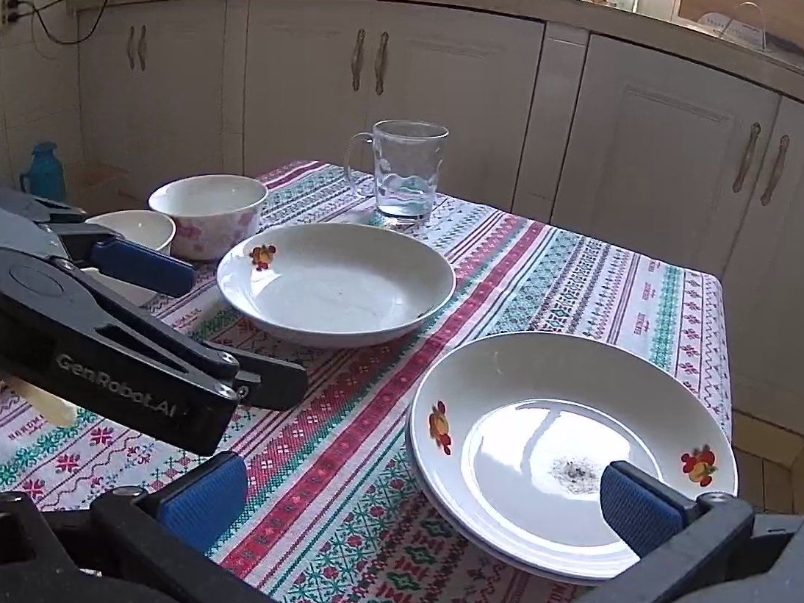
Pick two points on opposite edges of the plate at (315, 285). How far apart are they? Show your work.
Real size ≈ 17.5 cm
Edge pixels: (219, 285), (454, 285)
Size in pixels = 454 - 219 = 235 px
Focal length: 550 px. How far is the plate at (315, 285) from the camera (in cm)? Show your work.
Distance = focal length * real size / size in pixels = 550 * 17.5 / 235 = 41.0 cm
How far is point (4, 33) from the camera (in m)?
1.14
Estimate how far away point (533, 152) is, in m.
1.04
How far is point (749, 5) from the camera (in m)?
1.01
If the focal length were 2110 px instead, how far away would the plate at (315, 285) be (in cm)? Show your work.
Distance = focal length * real size / size in pixels = 2110 * 17.5 / 235 = 157.1 cm
